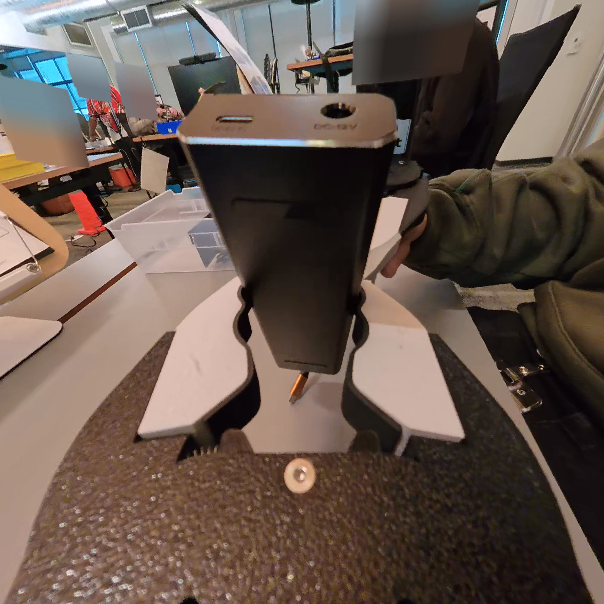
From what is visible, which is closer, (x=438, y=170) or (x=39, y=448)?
(x=39, y=448)

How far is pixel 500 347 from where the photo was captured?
30.5cm

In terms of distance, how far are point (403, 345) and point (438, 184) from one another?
0.253 m

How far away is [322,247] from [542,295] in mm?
345

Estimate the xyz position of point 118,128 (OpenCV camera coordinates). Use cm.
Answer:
(-227.9, -214.6, 314.0)

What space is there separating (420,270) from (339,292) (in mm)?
237

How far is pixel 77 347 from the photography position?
13.59 inches

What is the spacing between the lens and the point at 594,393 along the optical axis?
0.205m

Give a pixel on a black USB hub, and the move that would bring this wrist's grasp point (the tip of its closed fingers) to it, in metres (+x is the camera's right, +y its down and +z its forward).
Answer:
[294, 212], offset (-0.002, -0.015, -0.071)

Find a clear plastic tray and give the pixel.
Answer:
(163, 228)

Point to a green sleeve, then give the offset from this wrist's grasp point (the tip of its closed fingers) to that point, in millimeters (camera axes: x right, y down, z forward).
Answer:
(490,222), offset (195, -71, 118)

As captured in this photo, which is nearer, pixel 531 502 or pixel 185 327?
pixel 531 502

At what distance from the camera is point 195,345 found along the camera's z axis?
84 millimetres

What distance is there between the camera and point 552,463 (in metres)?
0.213

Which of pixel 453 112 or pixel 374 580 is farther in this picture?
pixel 453 112

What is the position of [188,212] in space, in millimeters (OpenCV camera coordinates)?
(-271, -214, 603)

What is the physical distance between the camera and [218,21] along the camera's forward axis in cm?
102.3

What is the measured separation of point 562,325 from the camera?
9.78 inches

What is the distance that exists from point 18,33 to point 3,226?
8168 mm

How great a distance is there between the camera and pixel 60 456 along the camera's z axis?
0.231m
